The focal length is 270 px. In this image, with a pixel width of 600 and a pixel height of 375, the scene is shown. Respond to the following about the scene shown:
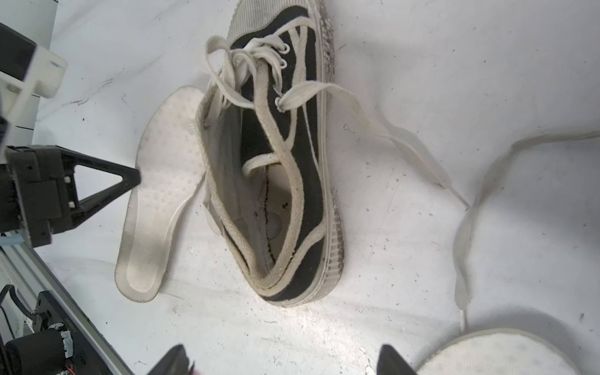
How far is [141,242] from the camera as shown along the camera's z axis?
309 millimetres

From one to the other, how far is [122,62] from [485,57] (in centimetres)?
40.0

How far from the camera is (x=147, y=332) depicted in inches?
12.06

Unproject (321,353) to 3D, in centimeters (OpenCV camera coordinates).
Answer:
(1.7, 12.7, 21.8)

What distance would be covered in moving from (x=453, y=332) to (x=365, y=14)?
0.734 feet

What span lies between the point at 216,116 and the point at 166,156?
0.469 feet

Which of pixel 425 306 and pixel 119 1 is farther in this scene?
pixel 119 1

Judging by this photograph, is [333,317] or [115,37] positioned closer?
[333,317]

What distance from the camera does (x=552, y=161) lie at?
6.77 inches

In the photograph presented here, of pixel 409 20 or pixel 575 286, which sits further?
pixel 409 20

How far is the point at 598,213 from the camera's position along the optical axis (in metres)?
0.162

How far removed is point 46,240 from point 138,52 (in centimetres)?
24.5

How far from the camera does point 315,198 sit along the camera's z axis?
0.575ft

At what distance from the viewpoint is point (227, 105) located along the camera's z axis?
18.9 cm

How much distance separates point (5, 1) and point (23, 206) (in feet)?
1.597

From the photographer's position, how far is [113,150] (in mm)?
355

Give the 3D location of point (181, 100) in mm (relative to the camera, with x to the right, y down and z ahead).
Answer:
(-131, -88, 298)

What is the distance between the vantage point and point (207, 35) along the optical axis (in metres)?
0.295

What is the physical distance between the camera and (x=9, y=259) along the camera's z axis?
477 mm

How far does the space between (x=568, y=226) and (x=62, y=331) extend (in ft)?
1.866

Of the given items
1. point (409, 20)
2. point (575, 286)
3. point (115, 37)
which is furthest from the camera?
point (115, 37)

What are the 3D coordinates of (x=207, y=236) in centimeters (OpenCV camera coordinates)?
(-9.7, 4.8, 27.7)

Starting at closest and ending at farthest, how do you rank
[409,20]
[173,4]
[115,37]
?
[409,20], [173,4], [115,37]
